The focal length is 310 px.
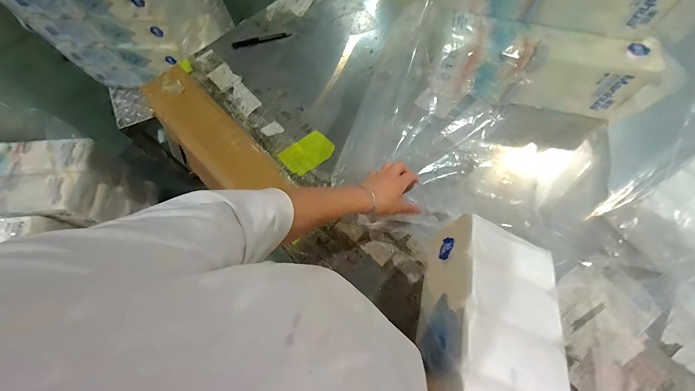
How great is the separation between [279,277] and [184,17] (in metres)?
0.976

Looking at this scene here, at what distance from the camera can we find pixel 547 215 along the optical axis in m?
0.575

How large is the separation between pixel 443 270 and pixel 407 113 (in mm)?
295

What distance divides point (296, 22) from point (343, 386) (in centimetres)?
82.0

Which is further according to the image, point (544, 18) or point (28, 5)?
point (28, 5)

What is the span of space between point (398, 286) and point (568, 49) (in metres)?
0.520

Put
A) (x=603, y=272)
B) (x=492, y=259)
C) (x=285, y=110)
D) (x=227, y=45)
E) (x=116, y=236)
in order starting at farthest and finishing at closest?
(x=227, y=45)
(x=285, y=110)
(x=603, y=272)
(x=492, y=259)
(x=116, y=236)

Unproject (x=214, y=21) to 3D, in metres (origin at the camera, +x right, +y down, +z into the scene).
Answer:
(-0.481, -0.628, 1.112)

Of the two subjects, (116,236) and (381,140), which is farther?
(381,140)

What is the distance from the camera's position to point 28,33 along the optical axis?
1.500 meters

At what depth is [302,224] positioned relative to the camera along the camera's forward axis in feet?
1.260

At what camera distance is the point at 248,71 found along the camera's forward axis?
0.730 meters

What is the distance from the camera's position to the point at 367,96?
537mm

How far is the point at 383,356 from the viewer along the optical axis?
262mm

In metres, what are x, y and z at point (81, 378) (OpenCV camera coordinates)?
(-0.117, 0.080, 0.135)

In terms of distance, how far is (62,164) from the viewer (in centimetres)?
97.2

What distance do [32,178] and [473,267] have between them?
126.5cm

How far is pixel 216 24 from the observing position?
1125 millimetres

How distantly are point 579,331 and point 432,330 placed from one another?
328 millimetres

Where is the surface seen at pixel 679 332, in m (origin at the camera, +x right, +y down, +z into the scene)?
(0.543, 0.223, 0.502)

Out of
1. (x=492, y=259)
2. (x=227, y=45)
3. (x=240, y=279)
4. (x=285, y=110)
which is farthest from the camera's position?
(x=227, y=45)

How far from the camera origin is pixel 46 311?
0.146 metres

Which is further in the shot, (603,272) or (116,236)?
(603,272)
